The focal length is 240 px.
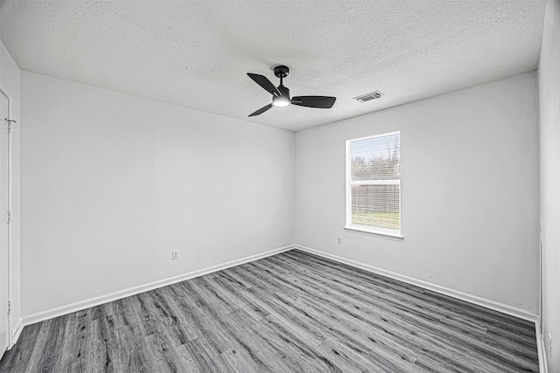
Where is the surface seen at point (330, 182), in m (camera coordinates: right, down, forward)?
(0.95, -0.08, 4.57)

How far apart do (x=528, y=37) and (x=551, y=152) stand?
1121 millimetres

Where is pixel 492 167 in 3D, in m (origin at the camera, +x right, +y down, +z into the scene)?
(2.41, -0.22, 2.74)

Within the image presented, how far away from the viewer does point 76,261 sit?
2750mm

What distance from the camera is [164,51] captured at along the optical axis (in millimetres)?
2145

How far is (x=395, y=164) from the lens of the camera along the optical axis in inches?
148

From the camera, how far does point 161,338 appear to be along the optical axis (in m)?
2.25

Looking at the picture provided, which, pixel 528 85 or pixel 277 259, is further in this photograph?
pixel 277 259

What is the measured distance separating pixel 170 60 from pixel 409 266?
3897 mm

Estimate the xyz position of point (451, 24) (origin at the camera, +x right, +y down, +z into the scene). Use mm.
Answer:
(1255, -1194, 1772)

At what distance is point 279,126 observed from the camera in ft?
15.8

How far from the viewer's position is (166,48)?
2092 mm

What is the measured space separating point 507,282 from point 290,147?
12.9 feet

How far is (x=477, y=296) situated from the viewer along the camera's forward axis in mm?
2842

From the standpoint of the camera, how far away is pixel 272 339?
2240 mm

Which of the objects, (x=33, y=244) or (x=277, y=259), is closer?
(x=33, y=244)

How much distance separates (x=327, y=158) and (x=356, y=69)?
2.25 m

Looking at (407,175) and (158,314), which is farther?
(407,175)

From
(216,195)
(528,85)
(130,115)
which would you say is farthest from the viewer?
(216,195)

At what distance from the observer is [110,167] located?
118 inches

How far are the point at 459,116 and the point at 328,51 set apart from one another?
200 cm

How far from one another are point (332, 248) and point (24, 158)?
172 inches

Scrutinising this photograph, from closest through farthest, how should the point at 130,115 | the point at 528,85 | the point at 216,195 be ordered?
the point at 528,85 < the point at 130,115 < the point at 216,195
